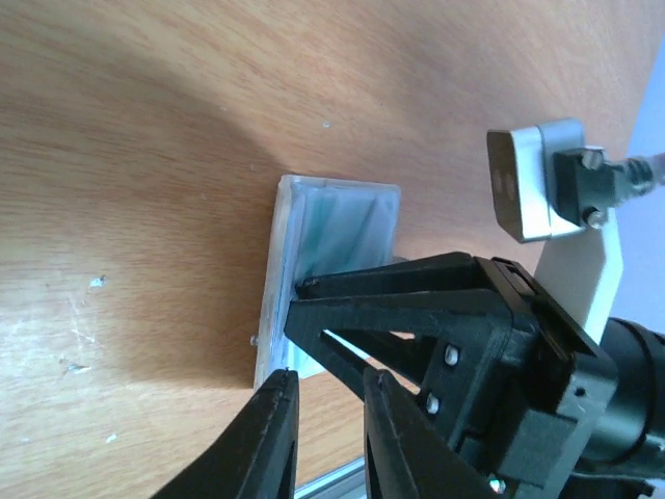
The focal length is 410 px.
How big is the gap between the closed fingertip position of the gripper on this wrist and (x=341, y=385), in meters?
0.156

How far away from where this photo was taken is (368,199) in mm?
202

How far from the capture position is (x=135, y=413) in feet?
0.501

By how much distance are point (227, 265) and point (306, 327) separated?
0.041 metres

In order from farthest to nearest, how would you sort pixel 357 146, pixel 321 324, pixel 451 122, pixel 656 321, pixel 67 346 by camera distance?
pixel 656 321, pixel 451 122, pixel 357 146, pixel 321 324, pixel 67 346

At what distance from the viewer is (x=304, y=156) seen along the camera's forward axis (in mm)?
181

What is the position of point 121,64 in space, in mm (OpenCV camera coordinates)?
(-63, -55, 122)

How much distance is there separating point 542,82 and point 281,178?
0.944ft

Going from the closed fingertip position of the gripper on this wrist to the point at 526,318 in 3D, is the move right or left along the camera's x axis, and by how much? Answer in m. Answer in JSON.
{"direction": "right", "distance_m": 0.064}

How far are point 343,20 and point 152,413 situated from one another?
0.182m

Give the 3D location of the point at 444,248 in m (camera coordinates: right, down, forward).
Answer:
(0.083, 0.002, 0.292)

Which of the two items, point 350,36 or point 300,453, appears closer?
point 350,36

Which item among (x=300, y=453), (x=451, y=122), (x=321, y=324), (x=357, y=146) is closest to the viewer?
(x=321, y=324)

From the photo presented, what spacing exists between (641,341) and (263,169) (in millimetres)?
160

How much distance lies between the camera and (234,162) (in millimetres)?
157

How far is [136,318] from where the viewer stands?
144 millimetres

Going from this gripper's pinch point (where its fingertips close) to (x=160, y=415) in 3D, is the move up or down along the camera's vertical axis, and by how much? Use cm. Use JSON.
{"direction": "down", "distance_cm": 3.3}

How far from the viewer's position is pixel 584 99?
1.421 ft

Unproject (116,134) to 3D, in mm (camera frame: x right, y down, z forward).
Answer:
(-66, -35, 126)

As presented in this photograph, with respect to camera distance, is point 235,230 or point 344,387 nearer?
point 235,230

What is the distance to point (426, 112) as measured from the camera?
9.33 inches

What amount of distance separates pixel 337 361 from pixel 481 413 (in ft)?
0.180

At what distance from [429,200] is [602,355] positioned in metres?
0.156

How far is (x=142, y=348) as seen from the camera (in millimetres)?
149

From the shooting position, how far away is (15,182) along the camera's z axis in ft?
0.363

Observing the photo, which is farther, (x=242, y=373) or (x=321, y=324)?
(x=242, y=373)

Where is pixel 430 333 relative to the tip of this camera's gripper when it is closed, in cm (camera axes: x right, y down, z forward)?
(3.4, -0.4, 4.4)
